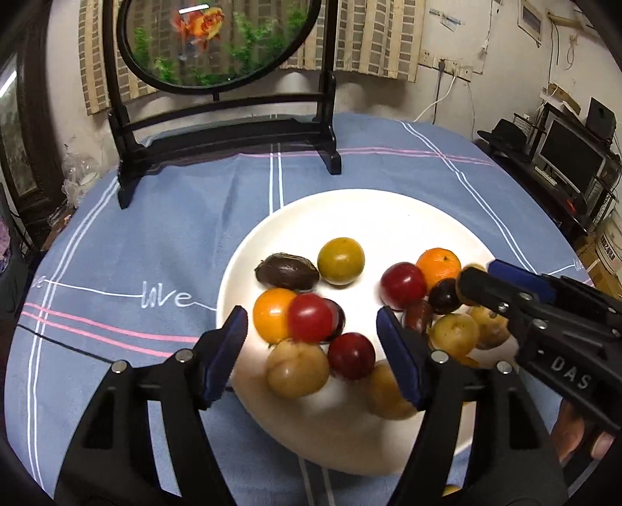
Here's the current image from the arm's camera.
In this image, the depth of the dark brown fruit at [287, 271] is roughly 6.6 inches.
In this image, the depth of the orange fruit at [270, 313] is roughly 5.9 inches.
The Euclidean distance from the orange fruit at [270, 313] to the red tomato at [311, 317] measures 1.3 inches.
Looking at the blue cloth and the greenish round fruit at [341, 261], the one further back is the blue cloth.
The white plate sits 9.6 inches from the camera.
